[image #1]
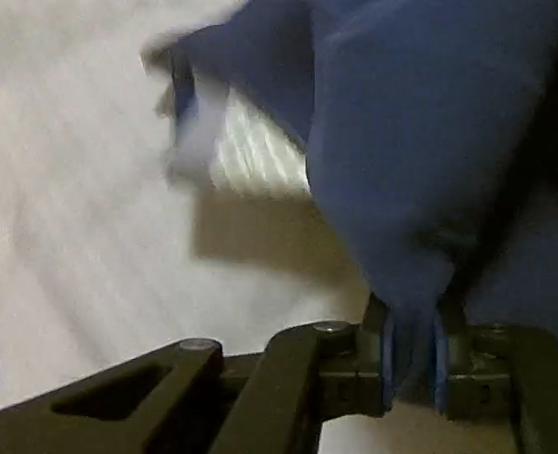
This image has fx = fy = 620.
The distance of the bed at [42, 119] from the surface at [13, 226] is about 8.4 centimeters.
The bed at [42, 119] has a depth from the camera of 43.9 centimeters.
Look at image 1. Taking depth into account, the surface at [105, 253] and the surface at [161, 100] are 11.5 centimeters apart.
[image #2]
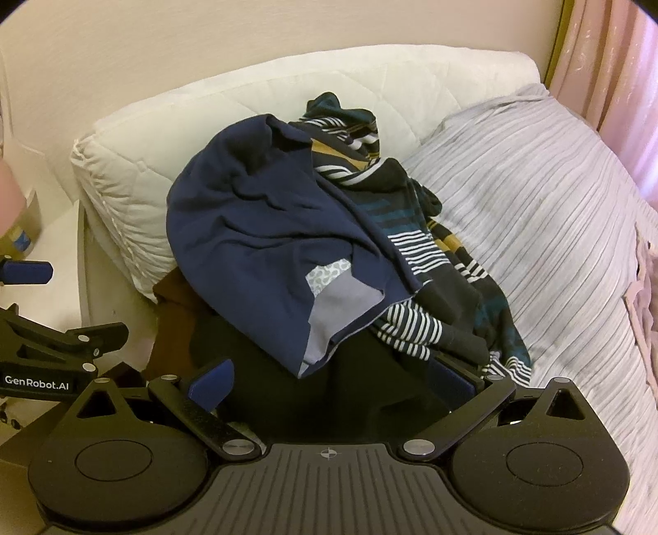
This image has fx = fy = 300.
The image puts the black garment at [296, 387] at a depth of 31.1 centimeters.
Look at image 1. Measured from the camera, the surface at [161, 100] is 43.1 centimeters away.
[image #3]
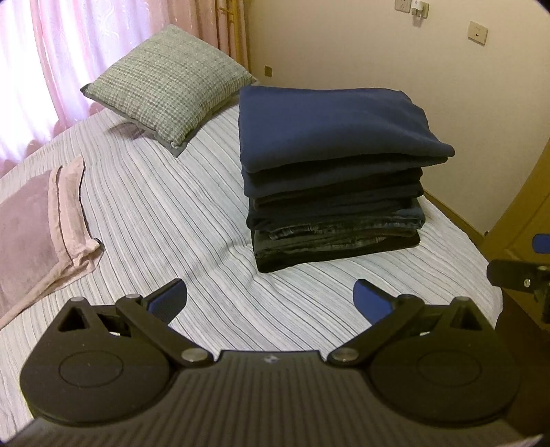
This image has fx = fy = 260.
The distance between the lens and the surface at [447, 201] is 125.5 centimeters.
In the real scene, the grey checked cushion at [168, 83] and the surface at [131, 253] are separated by 46.0 centimeters, point to point.
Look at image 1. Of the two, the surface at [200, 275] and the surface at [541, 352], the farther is the surface at [200, 275].
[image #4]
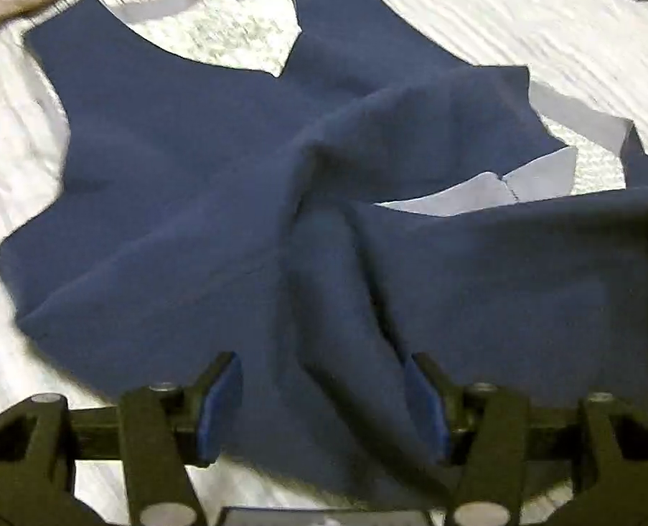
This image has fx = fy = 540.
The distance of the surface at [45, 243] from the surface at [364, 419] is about 18.9 centimeters.
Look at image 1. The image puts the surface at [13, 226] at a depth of 40.8 centimeters.
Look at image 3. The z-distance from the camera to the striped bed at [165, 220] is 54.1 centimeters.
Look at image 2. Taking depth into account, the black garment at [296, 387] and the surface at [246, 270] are 13.8 centimeters apart.
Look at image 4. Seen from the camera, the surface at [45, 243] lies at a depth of 26.7 centimeters.
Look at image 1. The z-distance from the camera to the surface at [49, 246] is 40.0 centimeters.
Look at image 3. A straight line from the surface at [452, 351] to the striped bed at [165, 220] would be 56.6 centimeters long.
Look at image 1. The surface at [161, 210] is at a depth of 39.8 centimeters.
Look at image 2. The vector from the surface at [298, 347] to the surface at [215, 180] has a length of 22.5 centimeters.
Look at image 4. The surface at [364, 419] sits 23.8 centimeters from the camera.
